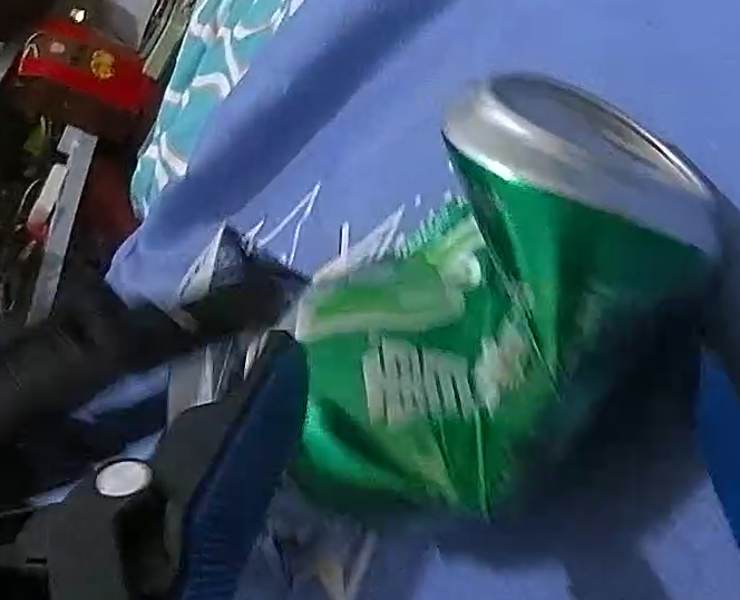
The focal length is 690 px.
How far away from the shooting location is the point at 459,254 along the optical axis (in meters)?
0.132

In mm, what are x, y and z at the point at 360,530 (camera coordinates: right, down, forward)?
(-5, 69, 199)

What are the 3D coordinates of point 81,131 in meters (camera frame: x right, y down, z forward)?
(-0.897, -0.471, 1.938)

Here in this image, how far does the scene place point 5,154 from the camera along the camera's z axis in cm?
182.7

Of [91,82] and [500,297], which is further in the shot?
[91,82]

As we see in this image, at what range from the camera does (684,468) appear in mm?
118

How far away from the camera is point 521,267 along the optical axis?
10.9 cm

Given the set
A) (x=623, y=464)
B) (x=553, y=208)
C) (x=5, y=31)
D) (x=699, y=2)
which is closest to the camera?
(x=553, y=208)

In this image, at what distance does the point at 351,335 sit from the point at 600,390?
0.157ft

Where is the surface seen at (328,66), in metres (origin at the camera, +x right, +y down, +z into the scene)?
(-0.023, -0.116, 0.334)

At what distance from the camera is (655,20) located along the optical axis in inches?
6.43

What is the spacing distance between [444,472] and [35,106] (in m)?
2.104

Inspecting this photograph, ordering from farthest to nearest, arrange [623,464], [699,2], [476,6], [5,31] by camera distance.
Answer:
1. [5,31]
2. [476,6]
3. [699,2]
4. [623,464]

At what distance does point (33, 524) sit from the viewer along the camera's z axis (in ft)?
0.262

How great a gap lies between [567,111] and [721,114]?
47 mm

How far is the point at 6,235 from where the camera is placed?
5.391ft

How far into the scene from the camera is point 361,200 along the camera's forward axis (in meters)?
0.281

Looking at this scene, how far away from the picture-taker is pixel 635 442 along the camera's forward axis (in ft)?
0.428

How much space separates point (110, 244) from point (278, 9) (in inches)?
57.68

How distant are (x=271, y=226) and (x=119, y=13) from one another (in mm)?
2087

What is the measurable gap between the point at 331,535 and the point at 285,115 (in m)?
0.233

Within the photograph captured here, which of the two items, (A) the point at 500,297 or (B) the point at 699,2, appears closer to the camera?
(A) the point at 500,297

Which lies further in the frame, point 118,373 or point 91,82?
point 91,82
